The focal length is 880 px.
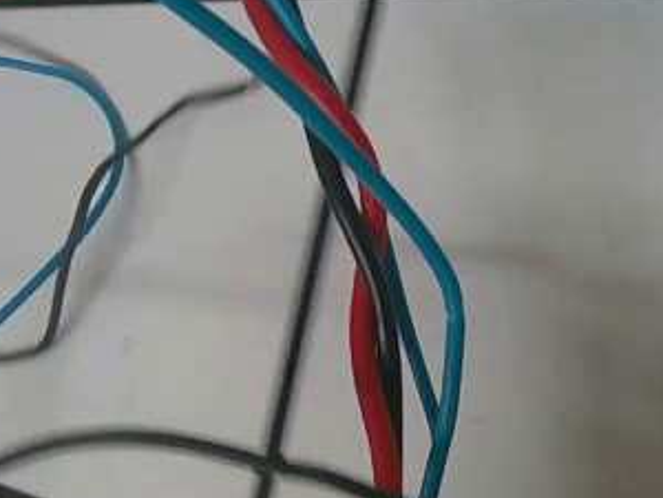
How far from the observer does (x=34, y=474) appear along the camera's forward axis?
16.3cm

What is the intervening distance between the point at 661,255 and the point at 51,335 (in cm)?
11.3

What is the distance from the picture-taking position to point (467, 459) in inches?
4.79

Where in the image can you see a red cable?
[383,441]

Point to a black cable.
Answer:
(339, 182)

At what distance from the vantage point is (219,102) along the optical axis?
16.1 centimetres

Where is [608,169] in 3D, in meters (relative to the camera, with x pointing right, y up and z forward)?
(0.039, 0.011, 0.121)

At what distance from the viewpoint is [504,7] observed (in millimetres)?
136

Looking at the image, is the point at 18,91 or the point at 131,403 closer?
the point at 131,403

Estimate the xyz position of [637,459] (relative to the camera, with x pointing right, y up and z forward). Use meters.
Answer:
(0.040, -0.027, 0.110)

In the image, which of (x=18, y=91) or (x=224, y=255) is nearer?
(x=224, y=255)

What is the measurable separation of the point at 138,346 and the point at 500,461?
71 mm

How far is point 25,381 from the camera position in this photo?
0.169 metres

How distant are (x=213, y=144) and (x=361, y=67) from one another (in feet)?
0.102

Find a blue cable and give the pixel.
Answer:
(454, 333)

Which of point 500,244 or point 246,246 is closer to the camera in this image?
point 500,244

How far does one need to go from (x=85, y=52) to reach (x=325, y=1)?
5.7cm

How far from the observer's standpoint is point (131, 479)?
151mm

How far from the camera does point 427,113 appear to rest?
138 mm

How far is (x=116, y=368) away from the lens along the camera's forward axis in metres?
0.159
